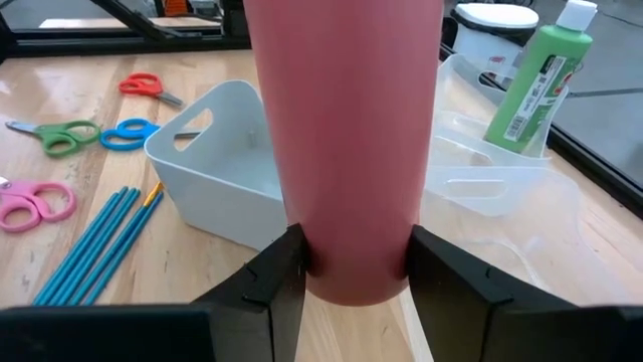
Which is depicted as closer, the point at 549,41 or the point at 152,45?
the point at 549,41

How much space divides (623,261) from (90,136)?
553mm

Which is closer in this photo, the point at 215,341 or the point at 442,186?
the point at 215,341

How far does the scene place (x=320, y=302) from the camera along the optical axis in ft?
0.812

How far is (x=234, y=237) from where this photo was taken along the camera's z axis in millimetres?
273

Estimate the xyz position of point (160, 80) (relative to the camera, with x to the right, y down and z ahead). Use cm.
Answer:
(-24.0, -15.1, 47.9)

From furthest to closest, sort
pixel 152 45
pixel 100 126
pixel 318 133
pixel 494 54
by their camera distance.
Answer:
pixel 494 54 → pixel 152 45 → pixel 100 126 → pixel 318 133

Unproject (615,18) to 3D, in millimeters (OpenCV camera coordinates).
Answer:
(3564, -2004, 3963)

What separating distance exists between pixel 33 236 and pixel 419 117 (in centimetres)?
33.4

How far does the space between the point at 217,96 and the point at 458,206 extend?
0.263 meters

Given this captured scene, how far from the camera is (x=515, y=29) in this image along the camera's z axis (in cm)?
168.4

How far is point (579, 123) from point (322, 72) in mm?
2727

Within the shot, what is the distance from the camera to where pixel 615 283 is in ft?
0.911

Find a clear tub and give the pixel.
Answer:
(493, 172)

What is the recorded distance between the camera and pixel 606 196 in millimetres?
360

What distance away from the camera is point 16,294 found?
23.5cm

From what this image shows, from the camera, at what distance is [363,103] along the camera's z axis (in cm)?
6.6

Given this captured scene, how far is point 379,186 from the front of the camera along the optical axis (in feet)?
0.257
